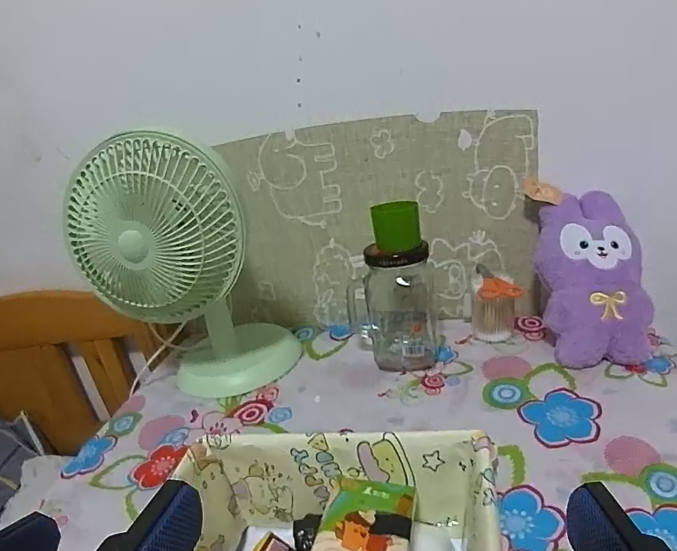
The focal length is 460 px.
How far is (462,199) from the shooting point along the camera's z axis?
22.93 inches

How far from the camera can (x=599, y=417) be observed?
14.72 inches

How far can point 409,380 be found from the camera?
19.58 inches

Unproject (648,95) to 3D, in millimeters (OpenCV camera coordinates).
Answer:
(389, -256, 475)

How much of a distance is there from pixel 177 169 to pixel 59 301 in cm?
49.5

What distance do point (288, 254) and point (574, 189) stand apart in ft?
1.312

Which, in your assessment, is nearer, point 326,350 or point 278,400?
point 278,400

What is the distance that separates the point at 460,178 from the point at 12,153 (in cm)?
77.8

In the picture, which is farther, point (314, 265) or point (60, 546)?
point (314, 265)

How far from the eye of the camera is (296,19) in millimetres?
543

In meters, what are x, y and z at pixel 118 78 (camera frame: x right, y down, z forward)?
(-0.338, -0.313, 0.611)

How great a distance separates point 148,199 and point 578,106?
0.506 metres

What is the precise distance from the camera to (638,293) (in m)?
0.444

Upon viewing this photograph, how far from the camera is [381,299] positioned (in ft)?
1.616

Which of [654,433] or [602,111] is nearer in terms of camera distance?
[654,433]

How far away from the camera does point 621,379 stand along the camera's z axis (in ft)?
1.378

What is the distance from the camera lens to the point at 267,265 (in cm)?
67.0

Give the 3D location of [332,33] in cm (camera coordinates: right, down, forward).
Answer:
(-1.4, -31.5, 54.2)

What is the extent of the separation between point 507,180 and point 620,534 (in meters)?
0.543

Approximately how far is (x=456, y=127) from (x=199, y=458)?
476mm

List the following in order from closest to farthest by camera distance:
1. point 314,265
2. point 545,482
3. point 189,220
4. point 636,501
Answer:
point 636,501
point 545,482
point 189,220
point 314,265

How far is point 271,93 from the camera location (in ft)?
1.922

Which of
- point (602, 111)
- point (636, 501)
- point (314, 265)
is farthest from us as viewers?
point (314, 265)
